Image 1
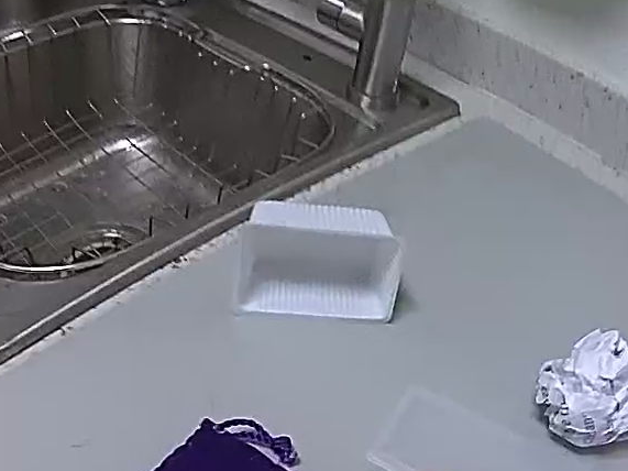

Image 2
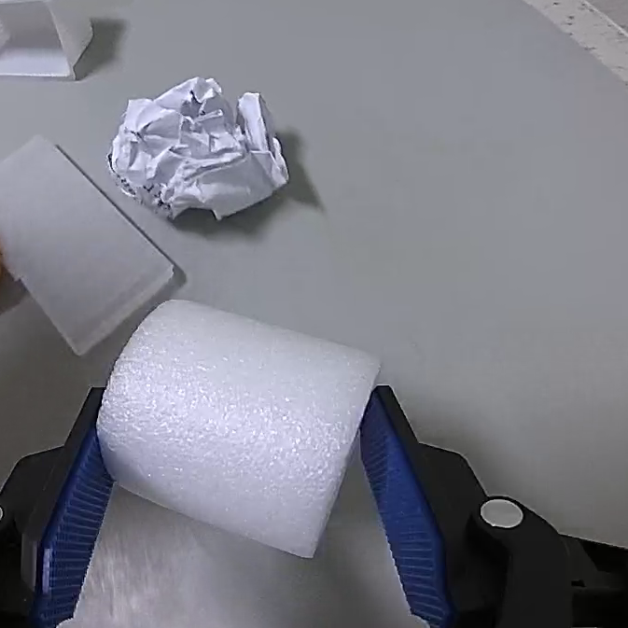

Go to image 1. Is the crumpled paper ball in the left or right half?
Right

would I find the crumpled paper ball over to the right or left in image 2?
Left

